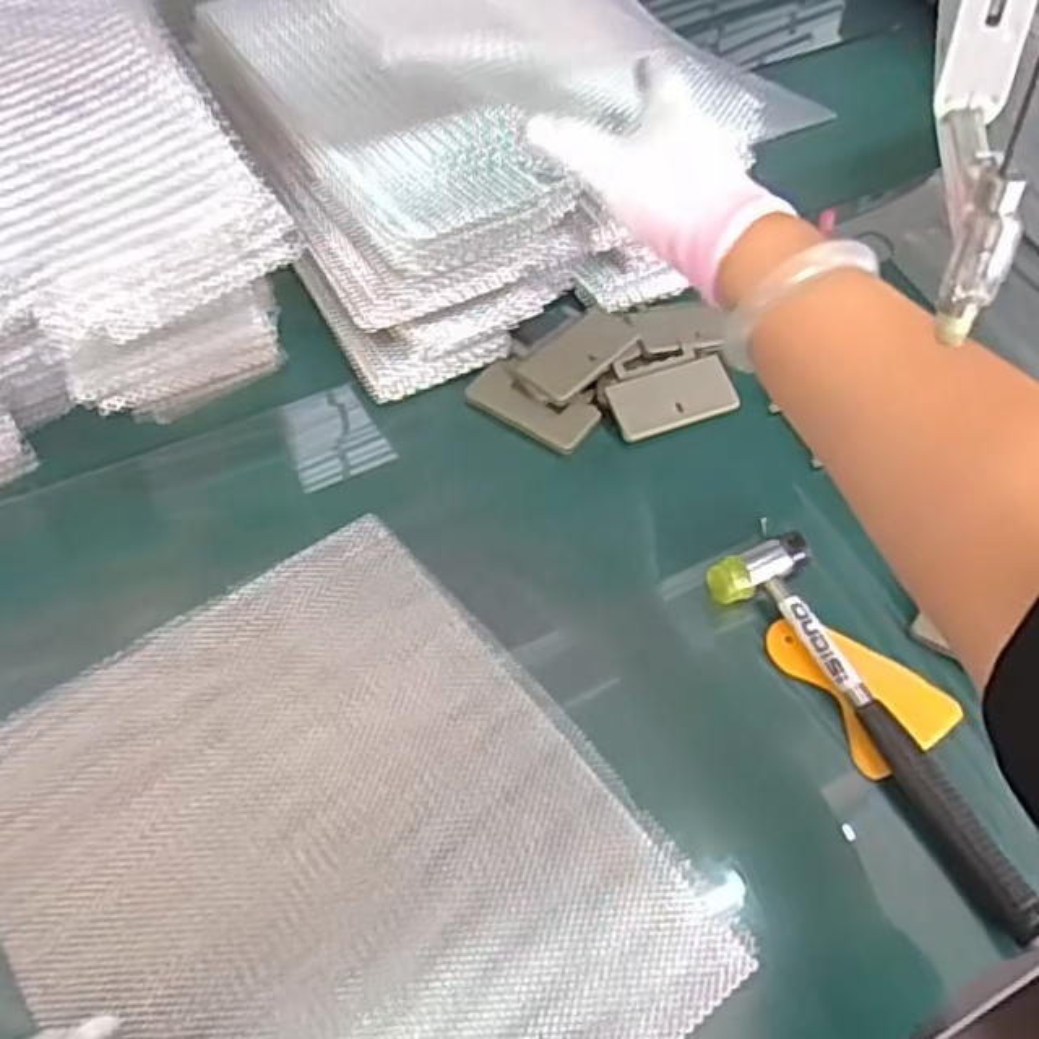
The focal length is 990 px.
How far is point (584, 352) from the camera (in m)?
0.67
